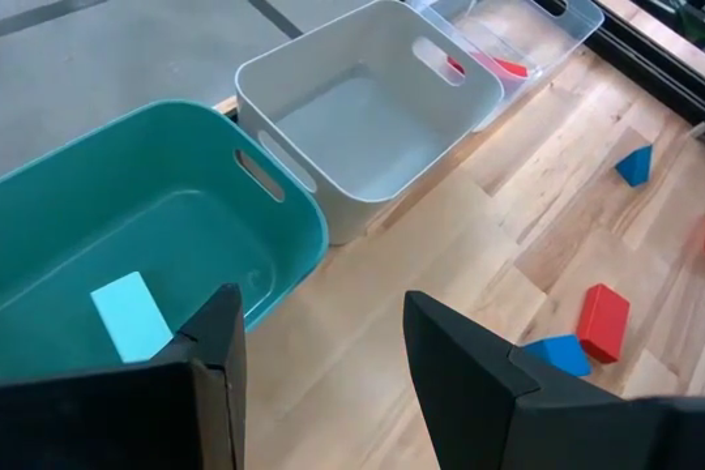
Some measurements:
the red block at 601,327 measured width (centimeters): 3.5
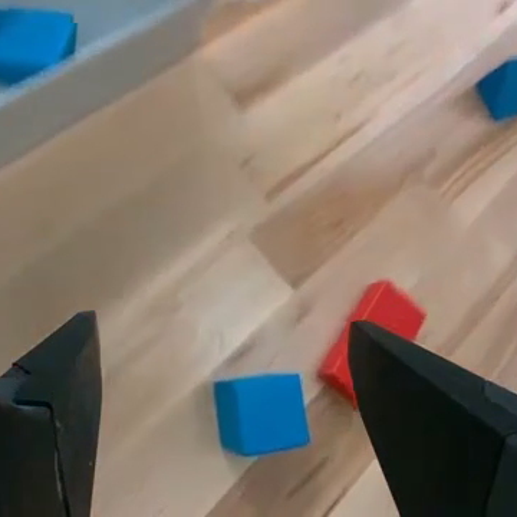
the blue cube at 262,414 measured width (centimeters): 3.8
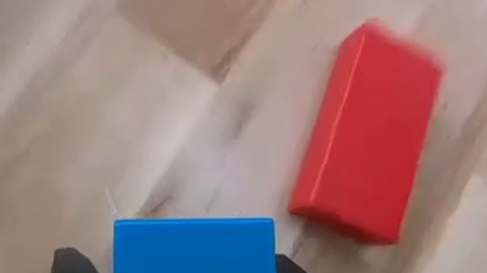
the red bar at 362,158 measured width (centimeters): 3.2
